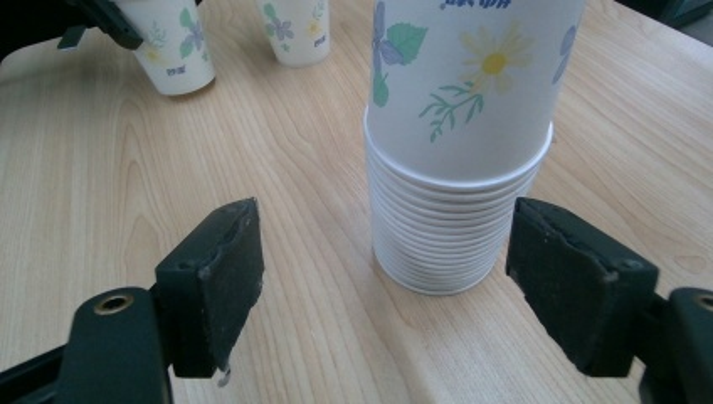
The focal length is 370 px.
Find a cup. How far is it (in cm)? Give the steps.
Position in the image: (295, 19)
Edge pixels: (268, 33), (328, 33)
Apparent size = 328 − 268 = 60 px
Actual size ≈ 5.3 cm
Distance from the camera = focal length × actual size ÷ apparent size = 370 × 5.3 ÷ 60 = 32.7 cm
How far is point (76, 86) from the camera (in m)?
0.351
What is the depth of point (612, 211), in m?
0.220
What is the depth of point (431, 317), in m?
0.191
